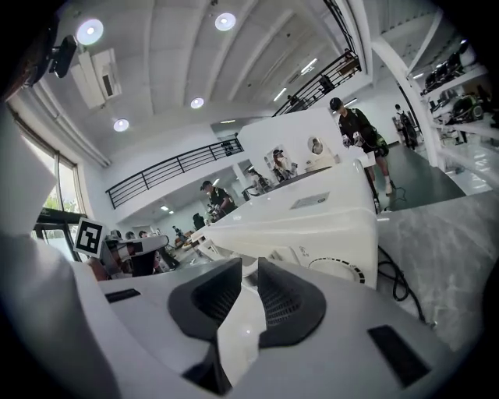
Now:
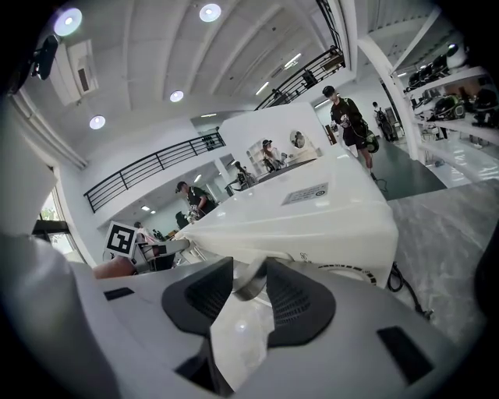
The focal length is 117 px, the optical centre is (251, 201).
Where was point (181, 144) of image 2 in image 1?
[201, 149]
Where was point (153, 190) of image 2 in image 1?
[173, 191]
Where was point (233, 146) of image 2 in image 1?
[251, 152]
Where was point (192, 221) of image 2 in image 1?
[209, 223]
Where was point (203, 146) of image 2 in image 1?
[222, 151]
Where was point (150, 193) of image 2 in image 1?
[170, 194]
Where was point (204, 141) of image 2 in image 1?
[223, 146]
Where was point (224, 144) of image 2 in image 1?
[242, 150]
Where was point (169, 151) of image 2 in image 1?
[190, 155]
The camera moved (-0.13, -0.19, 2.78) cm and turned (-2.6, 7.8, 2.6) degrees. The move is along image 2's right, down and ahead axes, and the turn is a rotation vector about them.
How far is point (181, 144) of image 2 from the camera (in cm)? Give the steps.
In image 1: (201, 149)
Lens distortion: too large to triangulate
Depth by eye ≈ 376.3 cm
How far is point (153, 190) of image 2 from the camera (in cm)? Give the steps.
In image 1: (173, 191)
Lens distortion: too large to triangulate
Depth by eye ≈ 316.6 cm
